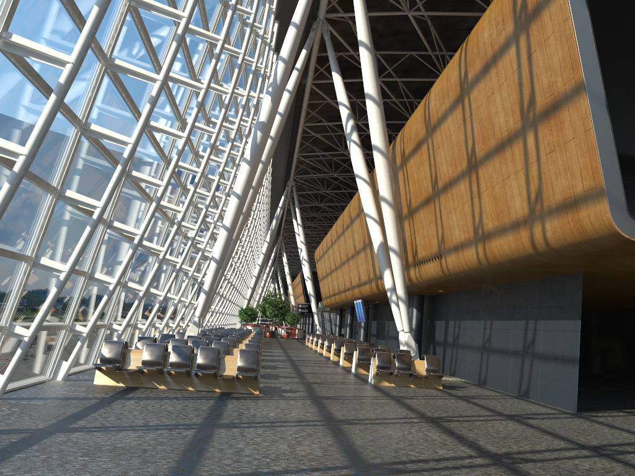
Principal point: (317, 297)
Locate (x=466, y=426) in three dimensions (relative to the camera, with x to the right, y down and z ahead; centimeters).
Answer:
(243, 211, 889)

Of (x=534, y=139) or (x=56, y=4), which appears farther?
(x=534, y=139)

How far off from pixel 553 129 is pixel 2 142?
8063 mm

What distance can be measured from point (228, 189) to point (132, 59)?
9.70 m

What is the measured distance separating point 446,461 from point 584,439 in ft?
11.3

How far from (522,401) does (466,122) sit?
21.8 ft

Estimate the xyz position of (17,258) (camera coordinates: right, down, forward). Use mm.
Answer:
(-4341, -558, 7900)

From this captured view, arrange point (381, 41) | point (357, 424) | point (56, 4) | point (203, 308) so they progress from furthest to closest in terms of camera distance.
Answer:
1. point (381, 41)
2. point (203, 308)
3. point (357, 424)
4. point (56, 4)

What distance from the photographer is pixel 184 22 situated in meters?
8.76

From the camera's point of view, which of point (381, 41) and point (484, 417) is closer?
point (484, 417)

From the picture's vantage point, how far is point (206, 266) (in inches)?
865

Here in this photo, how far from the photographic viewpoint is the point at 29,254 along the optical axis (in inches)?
330

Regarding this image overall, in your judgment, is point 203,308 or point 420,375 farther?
point 203,308

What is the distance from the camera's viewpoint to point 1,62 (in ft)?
20.3

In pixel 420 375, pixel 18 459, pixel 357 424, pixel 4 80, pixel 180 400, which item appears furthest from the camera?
pixel 420 375

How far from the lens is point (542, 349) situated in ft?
43.6

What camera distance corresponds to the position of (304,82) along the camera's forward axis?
29723mm

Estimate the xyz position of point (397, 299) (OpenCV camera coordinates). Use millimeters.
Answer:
(3025, 65, 20591)

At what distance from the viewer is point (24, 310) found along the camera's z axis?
8.89 m

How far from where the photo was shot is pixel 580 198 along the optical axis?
8.69 meters

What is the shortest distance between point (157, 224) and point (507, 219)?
30.9ft

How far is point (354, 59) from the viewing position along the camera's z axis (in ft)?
105

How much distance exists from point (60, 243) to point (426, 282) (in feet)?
38.5
